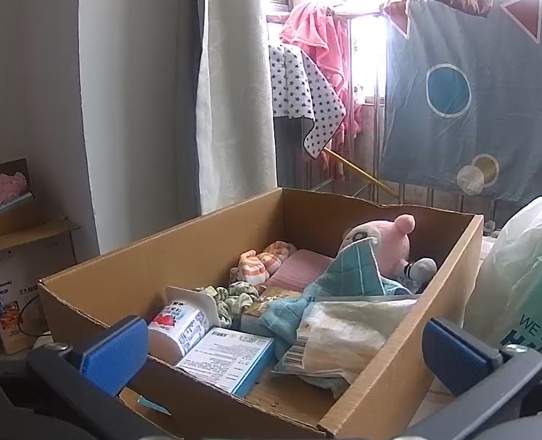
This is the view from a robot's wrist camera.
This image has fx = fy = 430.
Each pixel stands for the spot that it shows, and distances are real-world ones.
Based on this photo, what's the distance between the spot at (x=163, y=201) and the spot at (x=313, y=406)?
They're about 78.8 cm apart.
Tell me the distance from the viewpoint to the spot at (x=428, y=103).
That's 160.5 cm.
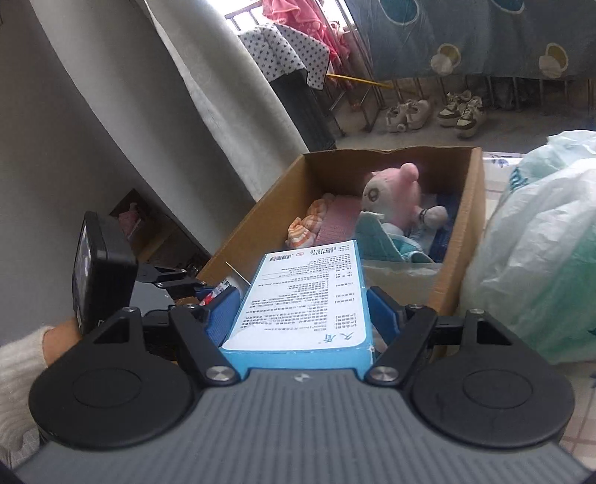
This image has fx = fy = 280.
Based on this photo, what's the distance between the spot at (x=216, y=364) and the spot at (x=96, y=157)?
They're about 129.4 cm apart.
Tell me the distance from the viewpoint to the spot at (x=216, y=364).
That's 6.1 cm.
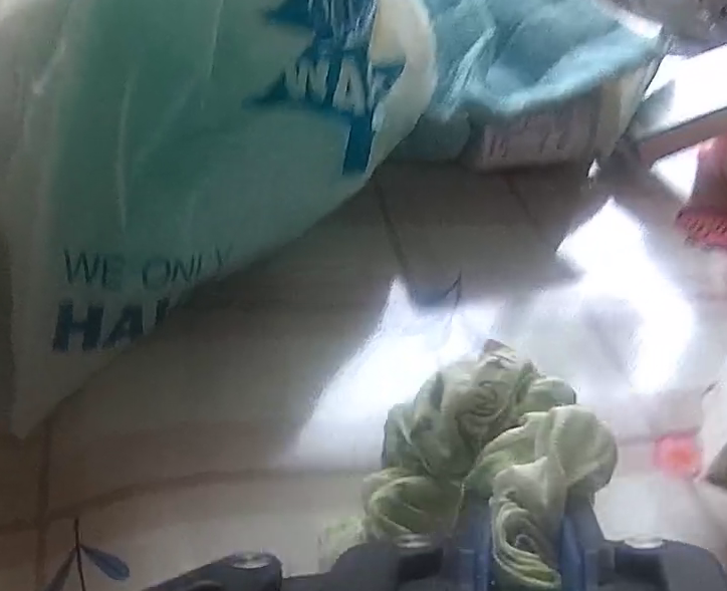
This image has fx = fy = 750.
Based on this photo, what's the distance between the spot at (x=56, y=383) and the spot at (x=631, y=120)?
They're about 33.6 cm apart.
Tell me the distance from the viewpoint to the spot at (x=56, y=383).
That's 23.4 cm.
